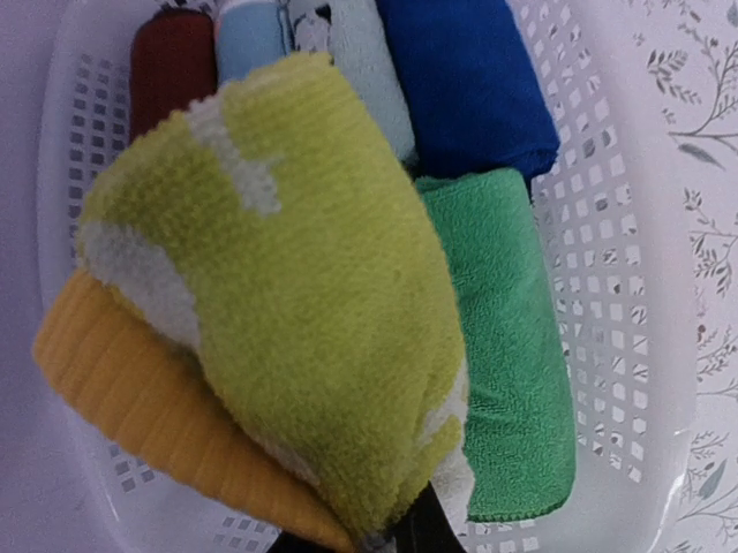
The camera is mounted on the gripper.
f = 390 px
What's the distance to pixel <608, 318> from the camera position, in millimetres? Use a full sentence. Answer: Seen from the camera, pixel <608, 318> lies at a depth of 134mm.
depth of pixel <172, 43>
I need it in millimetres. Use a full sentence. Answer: The z-distance from the camera to pixel <172, 43> is 174mm.
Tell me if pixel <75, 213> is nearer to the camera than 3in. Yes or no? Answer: No.
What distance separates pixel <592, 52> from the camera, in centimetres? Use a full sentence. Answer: Relative to the camera, pixel <592, 52> sits at a depth of 10.8cm.
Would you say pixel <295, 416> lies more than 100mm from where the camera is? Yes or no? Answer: No.
